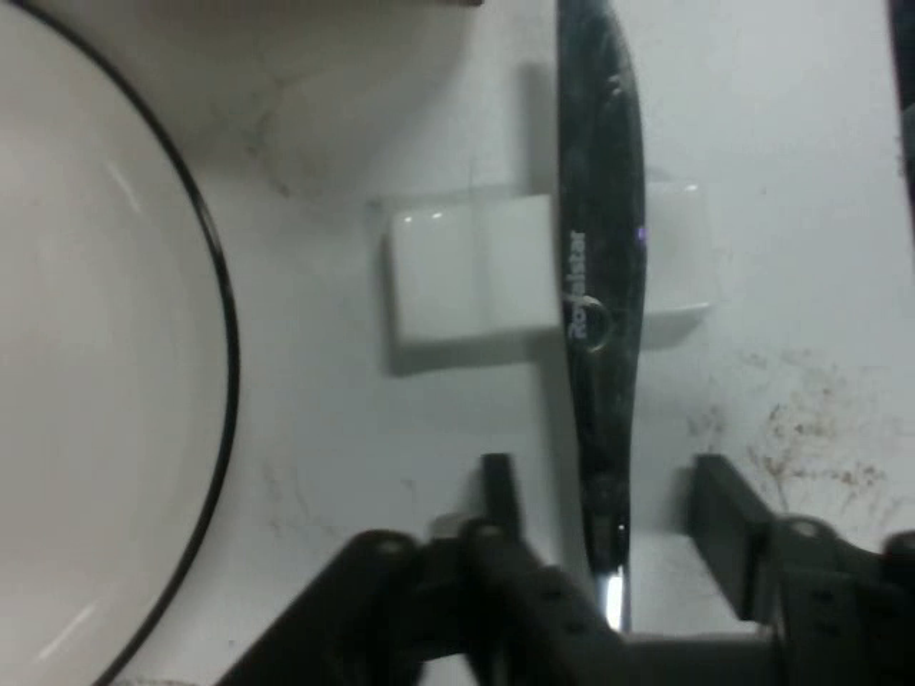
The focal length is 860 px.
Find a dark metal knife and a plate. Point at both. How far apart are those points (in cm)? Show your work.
Dark metal knife: pixel (602, 167), depth ≈ 18.4 cm
Plate: pixel (119, 336), depth ≈ 19.9 cm
Offset across the image ≈ 11.4 cm
Depth offset = 19.9 − 18.4 = 1.5 cm
Distance = √(offset across the image² + depth offset²) = √(11.4² + 1.5²) = 11.5 cm
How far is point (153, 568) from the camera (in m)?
0.18
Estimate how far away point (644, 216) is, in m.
0.19
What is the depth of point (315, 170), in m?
0.21
